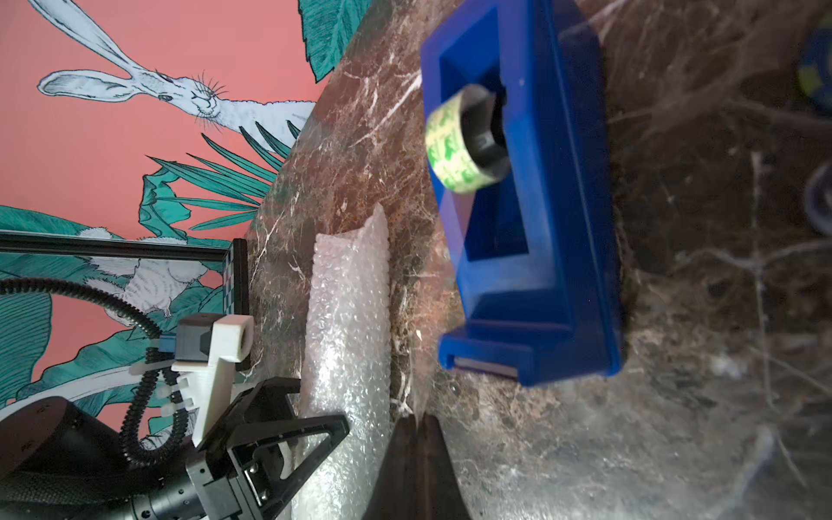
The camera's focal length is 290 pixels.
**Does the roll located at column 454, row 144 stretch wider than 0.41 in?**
Yes.

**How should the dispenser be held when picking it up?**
Grip it firmly by the sides of its body and keep clear of the cutting edge at the front.

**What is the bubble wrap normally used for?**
It is used to cushion and protect fragile items during packing or shipping.

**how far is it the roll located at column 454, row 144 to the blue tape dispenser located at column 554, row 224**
Roughly 1.8 in.

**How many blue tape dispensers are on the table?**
One.

